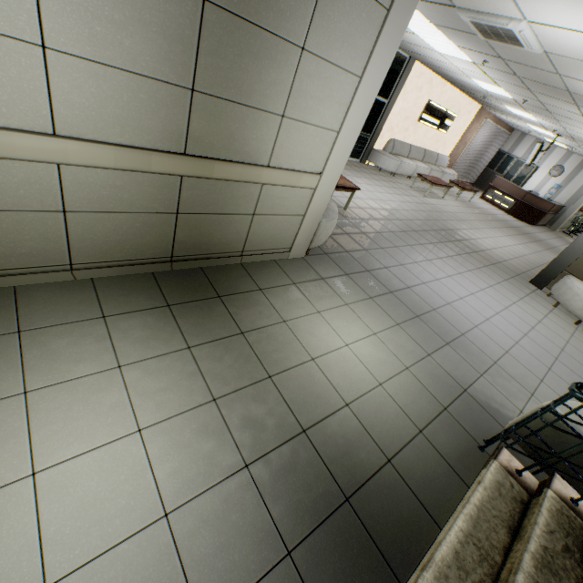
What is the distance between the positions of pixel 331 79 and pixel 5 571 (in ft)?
12.2

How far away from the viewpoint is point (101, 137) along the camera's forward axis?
6.41 ft

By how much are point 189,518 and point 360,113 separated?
360cm

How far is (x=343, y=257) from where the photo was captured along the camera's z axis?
15.0 feet

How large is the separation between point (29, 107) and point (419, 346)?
12.9 feet

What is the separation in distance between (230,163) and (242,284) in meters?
1.24

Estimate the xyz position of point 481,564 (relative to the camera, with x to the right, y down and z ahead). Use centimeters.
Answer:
(114, 164, 175)

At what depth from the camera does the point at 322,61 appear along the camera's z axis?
244 cm

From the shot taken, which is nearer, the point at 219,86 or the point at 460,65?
the point at 219,86

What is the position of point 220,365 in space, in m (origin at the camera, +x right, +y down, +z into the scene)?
(-0.57, 0.60, 2.36)

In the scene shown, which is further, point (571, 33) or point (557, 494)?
point (571, 33)

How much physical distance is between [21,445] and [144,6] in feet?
8.30

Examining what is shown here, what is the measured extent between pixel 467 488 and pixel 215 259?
309 cm

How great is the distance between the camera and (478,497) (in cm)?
208

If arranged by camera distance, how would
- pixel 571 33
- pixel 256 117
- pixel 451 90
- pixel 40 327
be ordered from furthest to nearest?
pixel 451 90 → pixel 571 33 → pixel 256 117 → pixel 40 327

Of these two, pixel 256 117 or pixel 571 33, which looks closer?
pixel 256 117

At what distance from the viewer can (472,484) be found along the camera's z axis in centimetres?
235

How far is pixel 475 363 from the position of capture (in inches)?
143

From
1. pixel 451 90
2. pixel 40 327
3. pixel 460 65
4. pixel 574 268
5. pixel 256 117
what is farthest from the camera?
pixel 451 90

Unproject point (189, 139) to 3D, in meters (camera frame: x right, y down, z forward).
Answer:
(-0.79, -1.18, 2.28)

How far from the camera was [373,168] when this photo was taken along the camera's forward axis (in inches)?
430

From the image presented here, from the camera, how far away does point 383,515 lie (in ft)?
6.37

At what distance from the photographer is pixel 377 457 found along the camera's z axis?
7.32 ft
